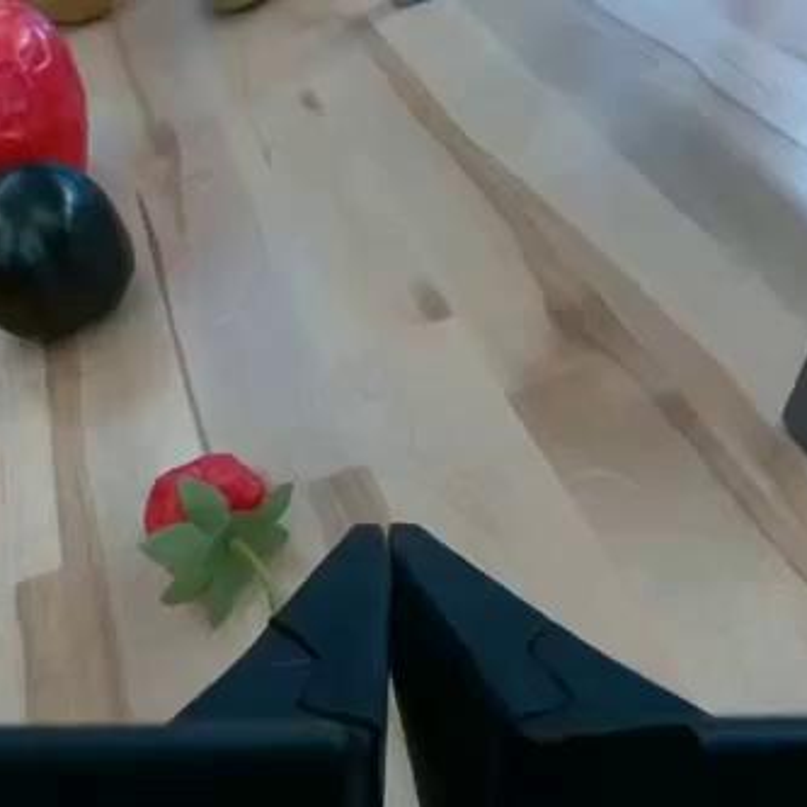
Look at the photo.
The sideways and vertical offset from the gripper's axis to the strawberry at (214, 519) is 0.036m to the left and 0.026m down.
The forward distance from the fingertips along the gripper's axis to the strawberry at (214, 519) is 0.067m.
